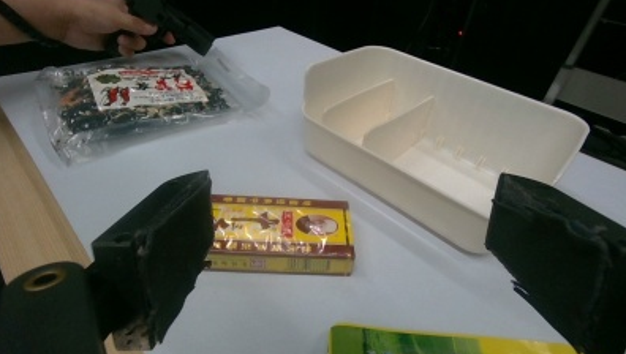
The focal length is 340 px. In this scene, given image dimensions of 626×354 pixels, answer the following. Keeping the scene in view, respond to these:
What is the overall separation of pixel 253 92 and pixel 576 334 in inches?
17.18

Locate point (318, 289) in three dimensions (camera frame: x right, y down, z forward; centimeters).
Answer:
(0.4, 8.3, 25.1)

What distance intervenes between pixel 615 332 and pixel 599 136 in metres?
2.20

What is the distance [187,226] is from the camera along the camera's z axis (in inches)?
3.07

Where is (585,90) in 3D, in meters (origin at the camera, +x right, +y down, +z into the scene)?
(1.143, -0.361, 1.418)

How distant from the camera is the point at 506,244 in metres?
0.08

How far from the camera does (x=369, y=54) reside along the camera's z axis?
398mm

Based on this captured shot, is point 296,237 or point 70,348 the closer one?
point 70,348

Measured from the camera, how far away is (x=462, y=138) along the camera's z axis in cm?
37.4

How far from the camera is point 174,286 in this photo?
0.07 meters

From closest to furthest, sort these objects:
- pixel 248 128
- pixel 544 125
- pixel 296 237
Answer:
pixel 296 237
pixel 544 125
pixel 248 128

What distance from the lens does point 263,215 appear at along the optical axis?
0.27 m

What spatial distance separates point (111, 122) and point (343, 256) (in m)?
0.28

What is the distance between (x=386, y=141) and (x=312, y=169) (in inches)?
3.21

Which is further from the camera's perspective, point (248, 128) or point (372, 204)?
point (248, 128)

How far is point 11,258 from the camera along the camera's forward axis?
26.5 centimetres

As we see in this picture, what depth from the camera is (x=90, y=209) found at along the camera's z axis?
11.63 inches

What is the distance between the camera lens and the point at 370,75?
409 mm

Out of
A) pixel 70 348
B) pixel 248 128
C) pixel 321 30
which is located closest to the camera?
pixel 70 348

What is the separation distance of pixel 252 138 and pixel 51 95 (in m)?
0.23

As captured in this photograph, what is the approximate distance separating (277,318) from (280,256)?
4.1 centimetres

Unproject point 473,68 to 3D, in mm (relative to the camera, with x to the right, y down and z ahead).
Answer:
(970, -655, 2055)

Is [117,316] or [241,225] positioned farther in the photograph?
[241,225]
